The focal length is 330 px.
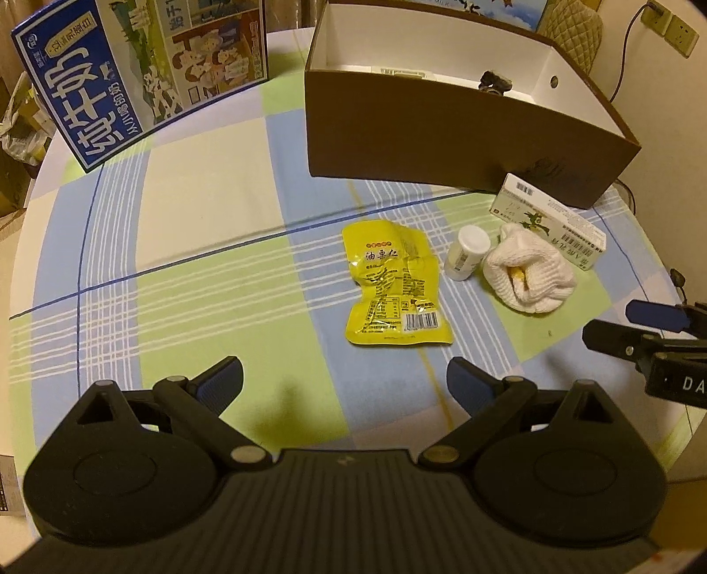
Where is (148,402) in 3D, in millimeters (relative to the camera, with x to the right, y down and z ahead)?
(-60, 37, 82)

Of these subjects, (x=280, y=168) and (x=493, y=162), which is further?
(x=280, y=168)

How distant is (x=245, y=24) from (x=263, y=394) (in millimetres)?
399

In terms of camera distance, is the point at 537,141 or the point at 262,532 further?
the point at 537,141

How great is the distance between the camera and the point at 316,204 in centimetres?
29.7

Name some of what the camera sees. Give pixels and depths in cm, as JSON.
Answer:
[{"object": "bunched white knitted cloth", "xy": [528, 276], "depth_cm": 23.1}, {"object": "snack packet", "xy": [395, 285], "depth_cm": 24.7}, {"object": "small white bottle", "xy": [466, 254], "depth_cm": 23.4}, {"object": "checked tabletop", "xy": [199, 273], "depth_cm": 26.1}, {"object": "blue milk carton", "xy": [133, 74], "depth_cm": 25.4}, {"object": "brown cardboard box", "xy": [442, 145], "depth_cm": 26.6}]

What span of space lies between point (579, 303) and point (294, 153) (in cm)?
32.8

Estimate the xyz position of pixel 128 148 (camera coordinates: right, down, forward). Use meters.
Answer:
(-0.274, -0.167, 0.326)

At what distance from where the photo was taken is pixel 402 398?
224mm

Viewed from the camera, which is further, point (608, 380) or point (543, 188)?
point (543, 188)

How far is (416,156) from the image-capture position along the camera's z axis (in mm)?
280

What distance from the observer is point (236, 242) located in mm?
276

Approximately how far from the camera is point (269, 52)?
0.432 m

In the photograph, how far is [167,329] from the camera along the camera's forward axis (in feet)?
0.779

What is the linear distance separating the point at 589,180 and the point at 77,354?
0.541 meters

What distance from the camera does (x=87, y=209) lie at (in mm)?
284

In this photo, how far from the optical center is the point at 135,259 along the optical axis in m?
0.263

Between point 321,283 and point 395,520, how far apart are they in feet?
0.740
